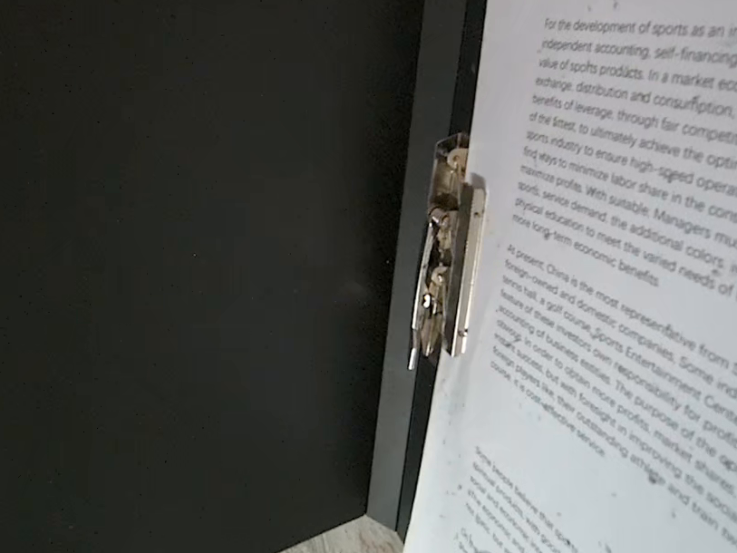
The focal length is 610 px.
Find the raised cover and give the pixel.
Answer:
[32, 187]

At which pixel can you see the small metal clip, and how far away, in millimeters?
(447, 252), 262 millimeters

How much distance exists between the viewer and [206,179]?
8.33 inches

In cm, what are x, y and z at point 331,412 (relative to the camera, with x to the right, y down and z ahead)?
(-2.0, 6.2, 30.1)

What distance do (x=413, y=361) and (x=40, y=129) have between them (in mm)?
184

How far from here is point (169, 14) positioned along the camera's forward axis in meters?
0.184

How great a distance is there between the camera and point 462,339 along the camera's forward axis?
0.259m

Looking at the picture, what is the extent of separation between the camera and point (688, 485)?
17.5 cm

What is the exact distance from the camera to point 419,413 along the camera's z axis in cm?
29.7

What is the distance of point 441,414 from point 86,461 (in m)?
0.150

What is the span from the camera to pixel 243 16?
201 mm

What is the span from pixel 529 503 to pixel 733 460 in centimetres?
8.5

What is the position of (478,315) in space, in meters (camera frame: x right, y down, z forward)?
(0.042, 0.014, 0.251)

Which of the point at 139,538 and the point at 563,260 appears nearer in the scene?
the point at 563,260

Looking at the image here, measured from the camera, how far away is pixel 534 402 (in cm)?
22.8

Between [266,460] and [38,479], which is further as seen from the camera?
[266,460]

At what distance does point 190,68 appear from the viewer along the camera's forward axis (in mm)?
194

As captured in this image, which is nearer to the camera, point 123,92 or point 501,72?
point 123,92

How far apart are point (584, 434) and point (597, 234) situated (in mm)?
61
